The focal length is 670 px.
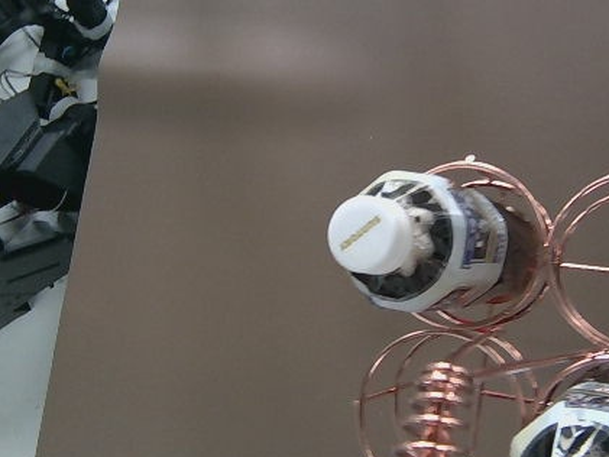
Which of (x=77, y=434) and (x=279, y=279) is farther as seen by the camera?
(x=77, y=434)

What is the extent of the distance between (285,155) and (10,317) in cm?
40.7

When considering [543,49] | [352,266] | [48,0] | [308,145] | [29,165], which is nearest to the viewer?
[352,266]

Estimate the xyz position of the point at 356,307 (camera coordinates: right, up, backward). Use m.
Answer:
(0.045, -0.068, -0.586)

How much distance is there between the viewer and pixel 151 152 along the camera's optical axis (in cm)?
65.7

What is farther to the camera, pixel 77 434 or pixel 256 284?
pixel 77 434

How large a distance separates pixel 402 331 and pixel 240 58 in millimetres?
292

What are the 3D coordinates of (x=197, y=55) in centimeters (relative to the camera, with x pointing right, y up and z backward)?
(-10.2, 16.5, -64.7)

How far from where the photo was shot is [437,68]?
22.48 inches

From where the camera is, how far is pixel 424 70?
57.5 cm

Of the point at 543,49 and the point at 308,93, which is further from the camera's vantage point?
the point at 308,93

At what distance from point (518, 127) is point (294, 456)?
1.124ft

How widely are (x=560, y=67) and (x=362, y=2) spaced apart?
0.605 feet

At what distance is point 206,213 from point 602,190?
0.349 m

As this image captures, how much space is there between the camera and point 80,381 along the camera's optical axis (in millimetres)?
669

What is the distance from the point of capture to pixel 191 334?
63.4 cm

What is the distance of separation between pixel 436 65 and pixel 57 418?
1.595 feet

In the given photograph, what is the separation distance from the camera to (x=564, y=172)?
532 millimetres

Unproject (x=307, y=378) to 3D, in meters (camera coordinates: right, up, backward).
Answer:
(0.003, -0.131, -0.597)

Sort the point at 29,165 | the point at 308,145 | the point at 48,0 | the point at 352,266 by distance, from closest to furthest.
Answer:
the point at 352,266, the point at 308,145, the point at 29,165, the point at 48,0

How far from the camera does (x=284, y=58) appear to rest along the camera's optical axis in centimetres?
61.8

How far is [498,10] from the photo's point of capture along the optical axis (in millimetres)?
556

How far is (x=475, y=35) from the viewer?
0.562 m
